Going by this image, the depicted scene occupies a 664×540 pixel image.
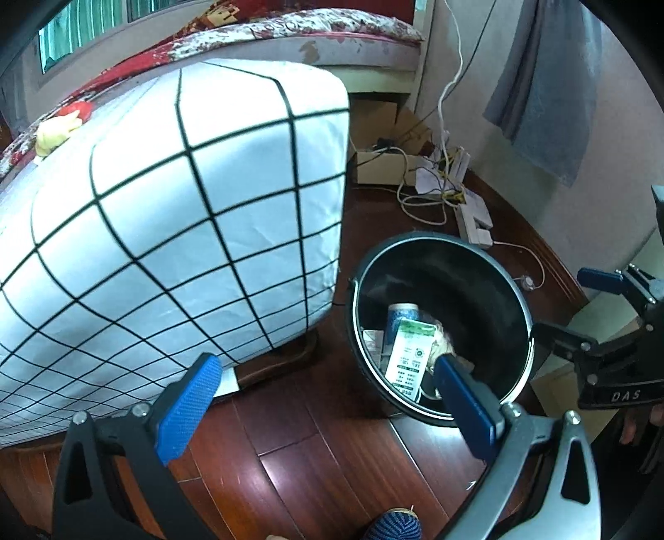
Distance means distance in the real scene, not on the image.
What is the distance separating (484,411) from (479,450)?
14 mm

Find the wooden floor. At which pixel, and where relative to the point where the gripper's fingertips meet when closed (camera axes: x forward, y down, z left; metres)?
(316, 449), offset (0.239, 0.250, 0.014)

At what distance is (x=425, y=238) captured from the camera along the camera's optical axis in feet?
1.004

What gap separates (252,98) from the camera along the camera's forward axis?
0.087 m

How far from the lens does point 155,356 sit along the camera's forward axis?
17.7 cm

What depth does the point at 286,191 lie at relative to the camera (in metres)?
0.124

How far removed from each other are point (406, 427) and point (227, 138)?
478mm

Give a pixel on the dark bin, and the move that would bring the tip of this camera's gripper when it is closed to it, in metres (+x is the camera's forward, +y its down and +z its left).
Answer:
(440, 266), offset (0.212, -0.060, -0.169)

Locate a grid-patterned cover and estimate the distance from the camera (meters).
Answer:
[174, 232], 0.106 meters

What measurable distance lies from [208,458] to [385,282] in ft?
1.431

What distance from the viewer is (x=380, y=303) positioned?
407 millimetres

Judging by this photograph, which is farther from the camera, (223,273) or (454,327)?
(454,327)

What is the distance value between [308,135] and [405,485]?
0.504 metres

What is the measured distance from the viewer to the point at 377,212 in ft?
2.245

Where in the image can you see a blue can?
(401, 318)

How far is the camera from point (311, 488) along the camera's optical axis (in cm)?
32.9

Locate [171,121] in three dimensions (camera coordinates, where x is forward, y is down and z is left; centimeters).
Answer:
(7.7, -6.9, 6.5)

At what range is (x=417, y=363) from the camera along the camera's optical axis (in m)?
0.322

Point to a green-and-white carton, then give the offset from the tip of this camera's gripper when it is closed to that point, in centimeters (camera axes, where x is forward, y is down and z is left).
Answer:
[409, 359], offset (19.6, 7.1, -11.8)

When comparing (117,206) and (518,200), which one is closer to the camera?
(117,206)

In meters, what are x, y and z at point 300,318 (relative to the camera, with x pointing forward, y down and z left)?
(0.256, 0.036, 0.025)

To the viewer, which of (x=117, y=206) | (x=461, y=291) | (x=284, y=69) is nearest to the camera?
(x=117, y=206)
